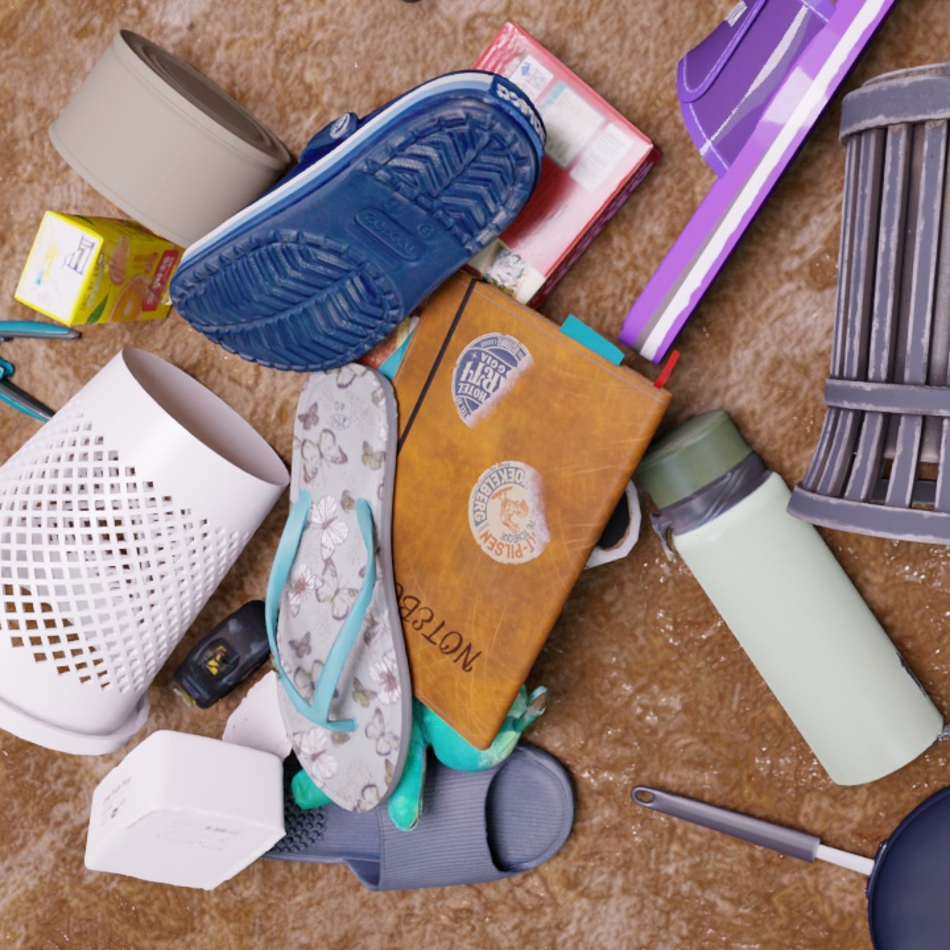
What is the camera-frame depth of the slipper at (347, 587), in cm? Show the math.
Edge pixels: (322, 372), (347, 810)
Real size across the line of sight ≈ 26.1 cm
Apparent size = √((347 − 322)² + (810 − 372)²) = 439 px
Focal length ≈ 1210 px
Distance = focal length × real size ÷ apparent size = 1210 × 26.1 ÷ 439 = 71.9 cm
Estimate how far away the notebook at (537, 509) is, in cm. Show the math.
Edge pixels: (595, 353), (415, 698)
Real size across the line of sight ≈ 22.6 cm
Apparent size = √((595 − 415)² + (698 − 353)²) = 389 px
Distance = focal length × real size ÷ apparent size = 1210 × 22.6 ÷ 389 = 70.3 cm
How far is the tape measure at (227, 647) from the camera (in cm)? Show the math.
Edge pixels: (175, 688), (264, 608)
Real size across the line of sight ≈ 8.1 cm
Apparent size = √((264 − 175)² + (688 − 608)²) = 120 px
Distance = focal length × real size ÷ apparent size = 1210 × 8.1 ÷ 120 = 81.7 cm
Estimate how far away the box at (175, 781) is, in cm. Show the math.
Edge pixels: (84, 861), (290, 751)
Real size across the line of sight ≈ 15.3 cm
Apparent size = √((290 − 84)² + (861 − 751)²) = 234 px
Distance = focal length × real size ÷ apparent size = 1210 × 15.3 ÷ 234 = 79.1 cm
